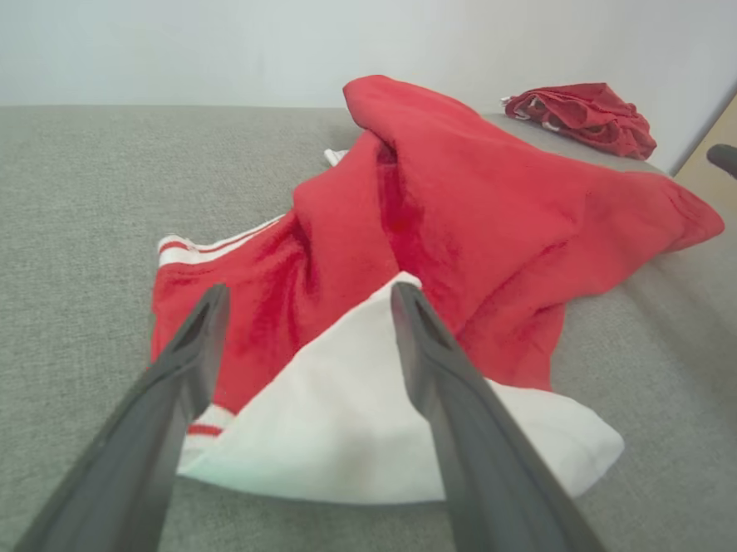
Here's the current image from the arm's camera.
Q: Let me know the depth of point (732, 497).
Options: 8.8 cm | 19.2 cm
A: 19.2 cm
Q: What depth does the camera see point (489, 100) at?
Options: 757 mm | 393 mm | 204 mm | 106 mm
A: 757 mm
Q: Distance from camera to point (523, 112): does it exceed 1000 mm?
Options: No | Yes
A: No
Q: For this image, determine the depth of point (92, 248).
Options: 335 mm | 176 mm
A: 176 mm
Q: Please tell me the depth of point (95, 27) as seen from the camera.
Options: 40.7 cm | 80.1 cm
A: 40.7 cm
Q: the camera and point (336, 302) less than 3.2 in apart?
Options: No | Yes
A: No
